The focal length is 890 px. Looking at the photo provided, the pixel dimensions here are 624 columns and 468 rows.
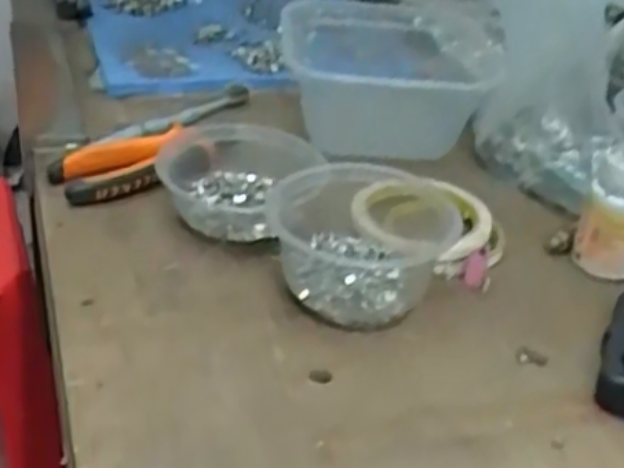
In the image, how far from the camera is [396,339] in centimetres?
53.0

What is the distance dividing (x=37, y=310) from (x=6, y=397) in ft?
0.422

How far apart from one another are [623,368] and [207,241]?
10.72 inches

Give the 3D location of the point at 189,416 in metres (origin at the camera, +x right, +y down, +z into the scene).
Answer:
(-0.064, 0.096, 0.468)

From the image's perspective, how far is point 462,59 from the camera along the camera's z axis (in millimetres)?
842

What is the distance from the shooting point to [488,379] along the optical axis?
1.690ft

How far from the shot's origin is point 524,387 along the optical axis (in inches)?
20.27

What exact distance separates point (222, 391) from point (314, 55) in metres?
0.444

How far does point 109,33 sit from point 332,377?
541 mm

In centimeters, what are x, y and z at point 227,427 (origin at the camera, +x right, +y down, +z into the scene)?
(-4.4, 10.1, 46.3)

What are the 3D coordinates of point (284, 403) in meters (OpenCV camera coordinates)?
(-0.015, 0.092, 0.480)

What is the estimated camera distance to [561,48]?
0.682 meters

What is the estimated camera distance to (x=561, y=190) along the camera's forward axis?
0.684 meters

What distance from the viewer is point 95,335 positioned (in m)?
0.497

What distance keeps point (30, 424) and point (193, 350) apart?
0.579m

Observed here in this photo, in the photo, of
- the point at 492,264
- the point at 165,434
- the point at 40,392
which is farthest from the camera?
the point at 40,392

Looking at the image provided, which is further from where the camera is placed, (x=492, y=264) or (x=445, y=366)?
(x=492, y=264)

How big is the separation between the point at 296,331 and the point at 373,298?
0.051m

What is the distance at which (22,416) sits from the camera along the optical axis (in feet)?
3.286

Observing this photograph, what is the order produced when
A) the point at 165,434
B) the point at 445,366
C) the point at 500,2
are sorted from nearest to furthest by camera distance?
the point at 165,434 < the point at 445,366 < the point at 500,2

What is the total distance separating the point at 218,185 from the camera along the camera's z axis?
2.055 ft

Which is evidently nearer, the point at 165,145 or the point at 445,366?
the point at 445,366

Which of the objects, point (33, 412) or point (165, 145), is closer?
point (165, 145)
